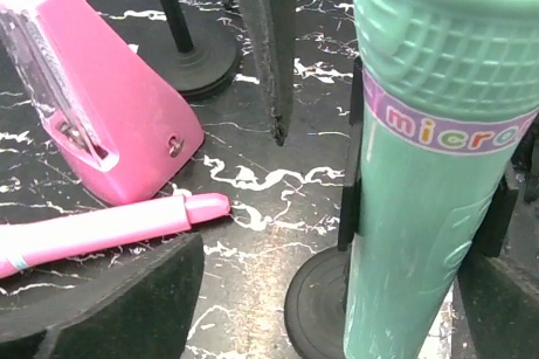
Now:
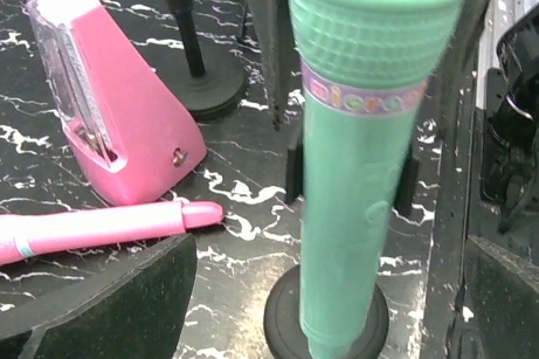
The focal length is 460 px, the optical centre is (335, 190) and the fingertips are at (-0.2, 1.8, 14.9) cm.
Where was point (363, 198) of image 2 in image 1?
[444, 243]
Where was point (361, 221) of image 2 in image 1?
[438, 266]
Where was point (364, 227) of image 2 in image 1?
[440, 272]
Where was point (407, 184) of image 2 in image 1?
[497, 219]
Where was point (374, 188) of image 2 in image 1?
[460, 232]
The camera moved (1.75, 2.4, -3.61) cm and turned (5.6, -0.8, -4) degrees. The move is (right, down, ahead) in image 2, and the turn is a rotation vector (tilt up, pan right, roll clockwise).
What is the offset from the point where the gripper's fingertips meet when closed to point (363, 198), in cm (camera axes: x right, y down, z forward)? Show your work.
Same point in image 1: (444, 243)
Lens distortion: small
Without the rotation = (444, 243) rotated by (-5.6, 0.8, 4) degrees = (447, 297)
Disparity in y = 297 - 198 = 99 px
Pixels from centre = 297 - 190 = 107 px
Depth = (focal length * move down - pixels from centre * move ahead) / disparity = (460 * 2.4 - 107 * (-3.61)) / 99 = (1104 - (-386.27)) / 99 = 1490.27 / 99 = 15.1 cm
Right of the camera = (x - centre x) * depth / focal length = (363 - 335) * 15.1 / 460 = 0.9 cm
Down from the camera = (y - centre y) * depth / focal length = (198 - 190) * 15.1 / 460 = 0.3 cm
Offset = (right, down, depth) - fingertips = (0.9, 0.3, 15.1) - (-0.2, 1.8, 14.9) = (1.1, -1.5, 0.2) cm
Between the fingers? maybe
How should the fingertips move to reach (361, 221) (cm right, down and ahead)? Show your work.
Same point in image 1: (438, 266)
Lens distortion: small
Without the rotation = (438, 266) rotated by (-5.6, 0.8, 4) degrees = (440, 321)
Disparity in y = 321 - 221 = 100 px
Pixels from centre = 321 - 190 = 131 px
Depth = (focal length * move down - pixels from centre * move ahead) / disparity = (460 * 2.4 - 131 * (-3.61)) / 100 = (1104 - (-472.91)) / 100 = 1576.91 / 100 = 15.8 cm
Right of the camera = (x - centre x) * depth / focal length = (361 - 335) * 15.8 / 460 = 0.9 cm
Down from the camera = (y - centre y) * depth / focal length = (221 - 190) * 15.8 / 460 = 1.1 cm
Offset = (right, down, depth) - fingertips = (0.9, 1.1, 15.8) - (-0.2, 1.8, 14.9) = (1.1, -0.7, 0.9) cm
Between the fingers? maybe
